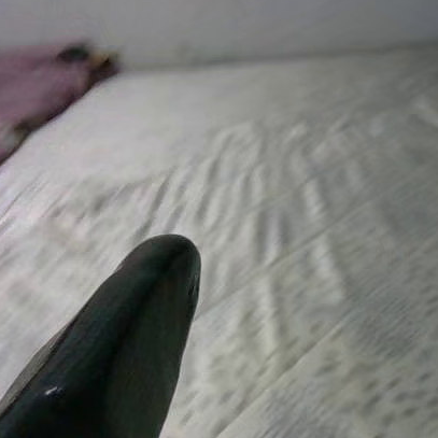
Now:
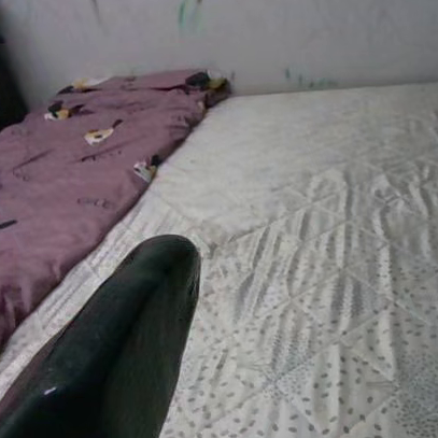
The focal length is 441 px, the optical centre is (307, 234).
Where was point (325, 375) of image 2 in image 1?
[258, 305]
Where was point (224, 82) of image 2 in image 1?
[111, 55]
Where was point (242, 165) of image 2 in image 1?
[134, 127]
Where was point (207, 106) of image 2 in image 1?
[91, 79]
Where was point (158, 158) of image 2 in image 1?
[26, 126]
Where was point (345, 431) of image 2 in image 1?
[290, 363]
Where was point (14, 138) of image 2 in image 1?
out of view
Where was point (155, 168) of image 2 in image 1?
[22, 135]
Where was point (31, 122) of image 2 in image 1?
out of view
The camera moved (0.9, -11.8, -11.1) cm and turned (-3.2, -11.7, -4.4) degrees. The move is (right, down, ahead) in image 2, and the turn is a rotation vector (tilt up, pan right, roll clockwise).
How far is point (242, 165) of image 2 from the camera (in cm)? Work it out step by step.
Match in image 1: (134, 127)
Lens distortion: small
With the camera's turn undone = (134, 127) rotated by (3.2, 11.7, 4.4) degrees = (239, 98)
Shift in y = 98 - 165 = -67 px
Pixels from centre = 98 - 234 = -136 px
Depth = (focal length * move down - pixels from centre * move ahead) / shift = (441 * (-11.8) - (-136) * (-11.1)) / (-67) = (-5203.8 - 1509.6) / (-67) = -6713.4 / (-67) = 100.2 cm
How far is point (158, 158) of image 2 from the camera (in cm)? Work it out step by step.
Match in image 1: (26, 126)
Lens distortion: small
With the camera's turn undone = (26, 126) rotated by (3.2, 11.7, 4.4) degrees = (145, 95)
Shift in y = 95 - 158 = -63 px
Pixels from centre = 95 - 234 = -139 px
Depth = (focal length * move down - pixels from centre * move ahead) / shift = (441 * (-11.8) - (-139) * (-11.1)) / (-63) = (-5203.8 - 1542.9) / (-63) = -6746.7 / (-63) = 107.1 cm
